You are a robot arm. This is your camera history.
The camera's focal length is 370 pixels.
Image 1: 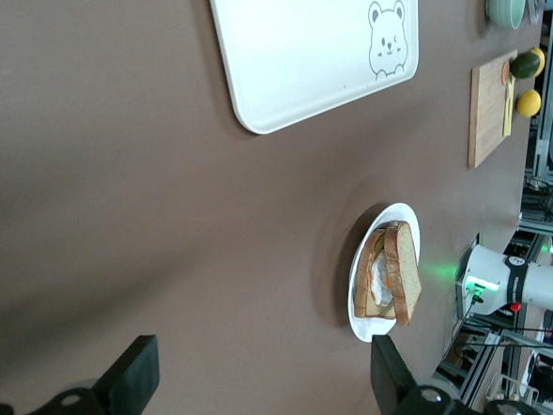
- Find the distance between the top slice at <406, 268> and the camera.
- ~0.543 metres.
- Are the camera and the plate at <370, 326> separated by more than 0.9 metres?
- No.
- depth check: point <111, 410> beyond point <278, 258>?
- No.
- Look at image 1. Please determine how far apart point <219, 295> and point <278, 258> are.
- ~0.086 metres.
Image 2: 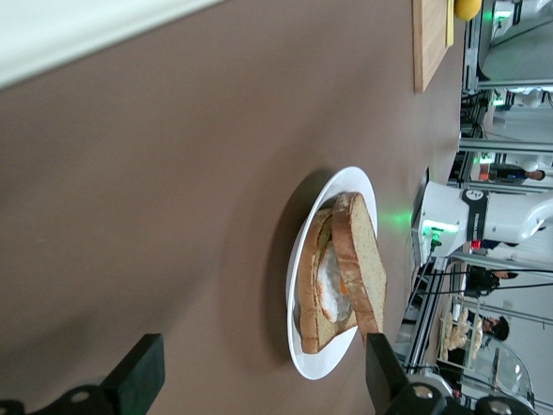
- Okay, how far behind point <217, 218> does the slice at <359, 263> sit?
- ~0.076 metres.
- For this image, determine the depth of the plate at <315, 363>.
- ~0.365 metres.
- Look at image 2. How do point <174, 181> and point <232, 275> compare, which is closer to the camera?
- Point <174, 181>.
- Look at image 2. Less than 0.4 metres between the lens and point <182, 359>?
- Yes.
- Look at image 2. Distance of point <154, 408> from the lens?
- ~0.227 metres.
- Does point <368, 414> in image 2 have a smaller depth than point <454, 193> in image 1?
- Yes.
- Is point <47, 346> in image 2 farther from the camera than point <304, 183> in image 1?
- No.
